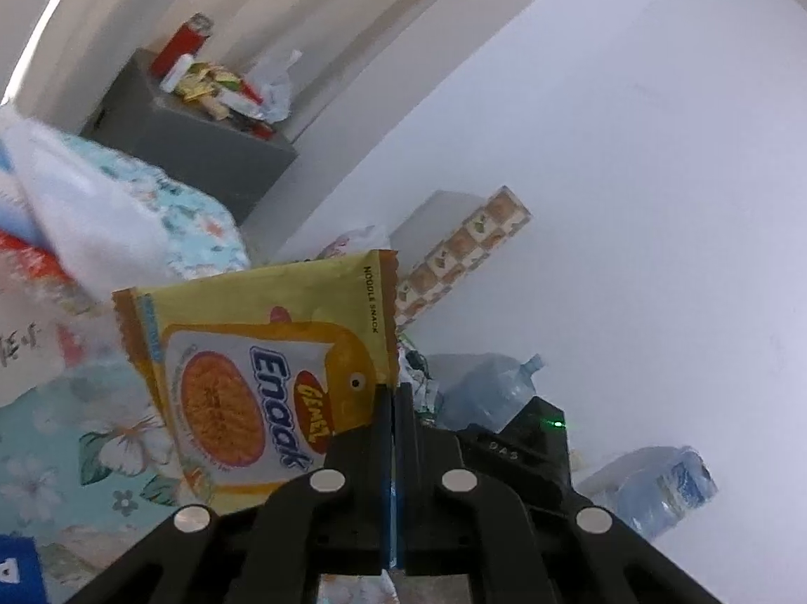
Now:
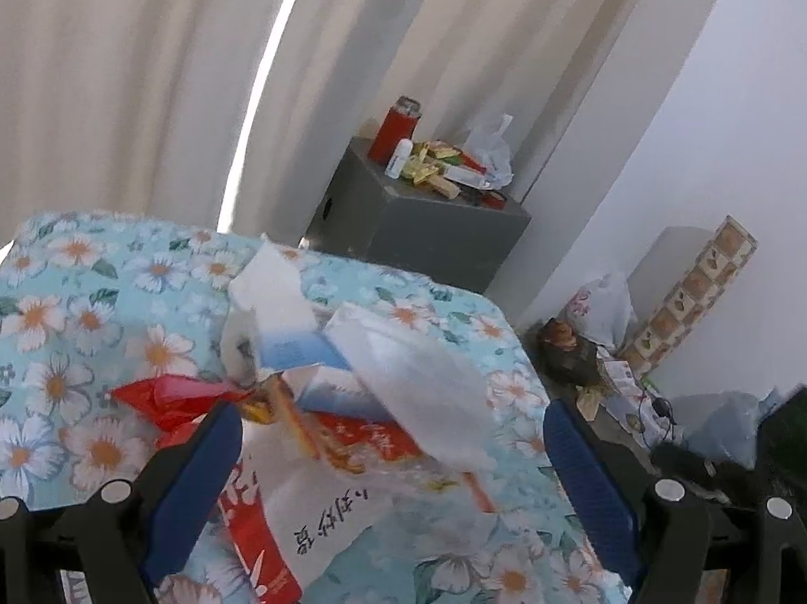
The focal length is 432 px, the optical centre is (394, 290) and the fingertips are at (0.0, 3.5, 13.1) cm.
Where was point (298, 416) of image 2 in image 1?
out of view
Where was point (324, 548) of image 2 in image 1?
out of view
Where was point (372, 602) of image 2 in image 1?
[34, 471]
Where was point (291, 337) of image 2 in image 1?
out of view
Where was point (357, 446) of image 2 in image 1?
[1, 252]
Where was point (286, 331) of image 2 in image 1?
out of view
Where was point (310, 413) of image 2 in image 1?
out of view
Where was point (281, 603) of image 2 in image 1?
out of view
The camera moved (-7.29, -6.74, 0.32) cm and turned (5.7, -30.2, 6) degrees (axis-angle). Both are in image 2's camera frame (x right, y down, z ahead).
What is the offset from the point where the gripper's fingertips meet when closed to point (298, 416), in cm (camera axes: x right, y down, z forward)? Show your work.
Match in image 1: out of view, so can't triangulate
Depth by eye ≈ 21.3 cm
Right of the camera ≈ -5.0 cm
Down from the camera ≈ 6.5 cm
Offset = (right, down, depth) - fingertips = (-5.0, 6.5, 21.3) - (0.0, 3.5, 13.1) = (-5.0, 3.0, 8.2) cm
Between the fingers? no
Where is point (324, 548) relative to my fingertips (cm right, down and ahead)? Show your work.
Match in image 1: out of view, so can't triangulate
Depth by eye ≈ 23.7 cm
Right of the camera ≈ -4.5 cm
Down from the camera ≈ 16.4 cm
Offset = (right, down, depth) - fingertips = (-4.5, 16.4, 23.7) - (0.0, 3.5, 13.1) = (-4.5, 12.9, 10.6) cm
Between the fingers? no
